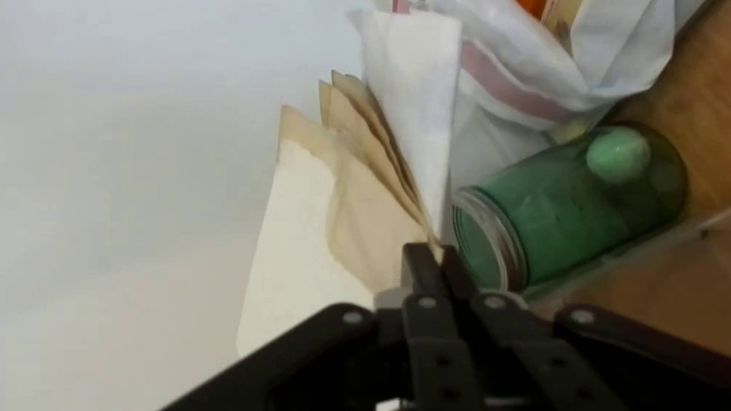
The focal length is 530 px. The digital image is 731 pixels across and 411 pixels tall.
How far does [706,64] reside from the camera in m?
0.364

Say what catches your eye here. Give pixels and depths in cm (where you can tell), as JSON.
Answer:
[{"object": "white folded sheet", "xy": [415, 78]}, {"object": "box", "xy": [710, 281], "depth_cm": 21.7}]

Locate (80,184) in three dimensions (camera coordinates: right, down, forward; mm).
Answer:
(-249, -18, 452)

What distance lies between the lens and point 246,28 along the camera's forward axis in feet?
1.791

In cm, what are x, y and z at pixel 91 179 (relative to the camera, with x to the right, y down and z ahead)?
(-24.1, -2.3, 45.5)

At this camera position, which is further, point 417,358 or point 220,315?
point 220,315

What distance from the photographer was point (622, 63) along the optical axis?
384 millimetres

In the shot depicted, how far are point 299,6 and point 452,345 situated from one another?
1.733ft

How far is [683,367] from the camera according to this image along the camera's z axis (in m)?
0.104

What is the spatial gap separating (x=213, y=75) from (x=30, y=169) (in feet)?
0.608

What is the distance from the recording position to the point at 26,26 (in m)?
0.507

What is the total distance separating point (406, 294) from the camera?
5.72 inches

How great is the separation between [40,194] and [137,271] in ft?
0.367

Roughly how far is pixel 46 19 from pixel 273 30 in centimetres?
22.2

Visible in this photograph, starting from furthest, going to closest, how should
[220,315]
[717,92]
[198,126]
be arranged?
[198,126]
[220,315]
[717,92]

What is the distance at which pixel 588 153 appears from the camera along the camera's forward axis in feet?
1.367

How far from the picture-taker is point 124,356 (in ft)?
1.321

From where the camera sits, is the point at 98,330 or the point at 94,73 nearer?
the point at 98,330
